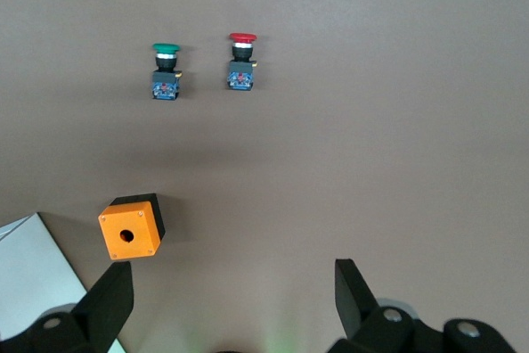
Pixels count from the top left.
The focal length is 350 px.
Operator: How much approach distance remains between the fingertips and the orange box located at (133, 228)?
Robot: 347 millimeters.
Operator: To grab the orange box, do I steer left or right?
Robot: Left.
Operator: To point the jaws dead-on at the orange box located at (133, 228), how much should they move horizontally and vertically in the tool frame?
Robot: 173 millimeters left; 115 millimeters down.
